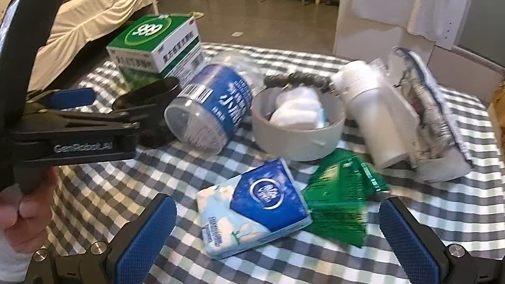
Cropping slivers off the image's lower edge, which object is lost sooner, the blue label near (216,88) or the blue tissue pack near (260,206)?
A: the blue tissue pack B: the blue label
A: the blue tissue pack
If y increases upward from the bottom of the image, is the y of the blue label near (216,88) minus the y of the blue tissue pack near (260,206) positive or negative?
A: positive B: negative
A: positive
